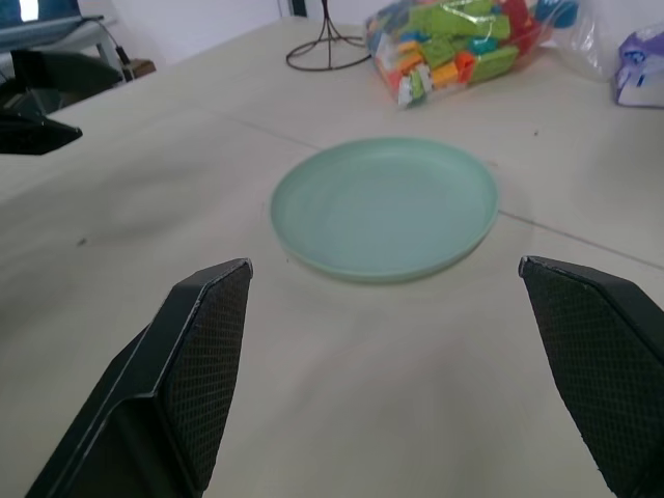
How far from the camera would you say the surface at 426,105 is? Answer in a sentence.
The image puts the surface at 426,105 at a depth of 0.510 meters.
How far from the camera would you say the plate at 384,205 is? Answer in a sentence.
The image puts the plate at 384,205 at a depth of 0.373 meters.
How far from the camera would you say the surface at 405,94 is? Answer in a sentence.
The image puts the surface at 405,94 at a depth of 0.504 meters.
